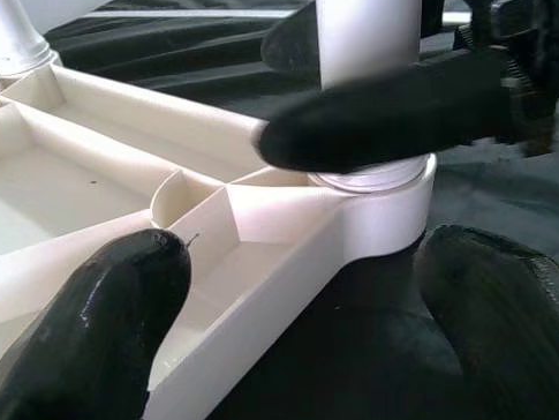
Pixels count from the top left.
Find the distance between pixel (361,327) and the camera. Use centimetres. 18.6 centimetres.
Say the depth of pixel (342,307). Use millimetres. 194 millimetres.
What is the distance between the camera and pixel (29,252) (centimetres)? 18.3 centimetres.
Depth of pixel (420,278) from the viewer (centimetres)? 10.2 centimetres.
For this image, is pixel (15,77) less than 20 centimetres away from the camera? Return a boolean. False
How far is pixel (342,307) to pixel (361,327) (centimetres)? 1.2 centimetres.
